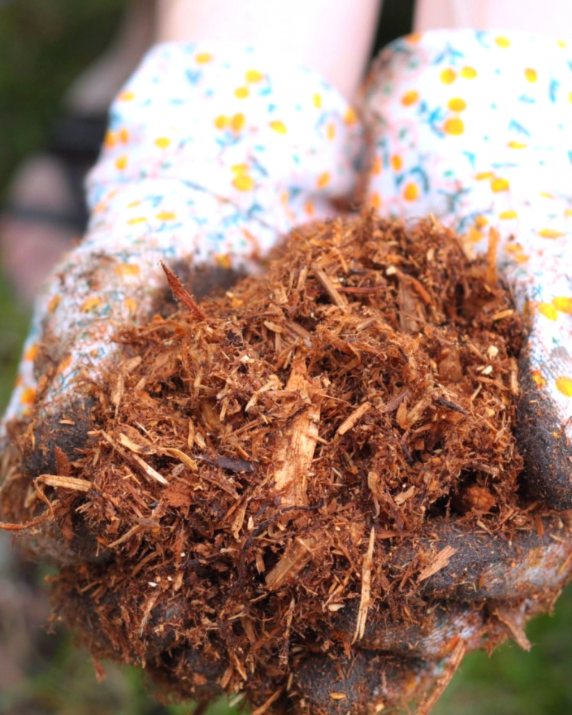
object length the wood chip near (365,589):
3 cm
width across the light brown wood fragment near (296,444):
1 cm
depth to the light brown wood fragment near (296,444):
31 cm
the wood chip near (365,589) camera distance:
30 cm
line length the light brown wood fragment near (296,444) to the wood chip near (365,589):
5 cm
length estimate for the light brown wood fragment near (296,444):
4 cm
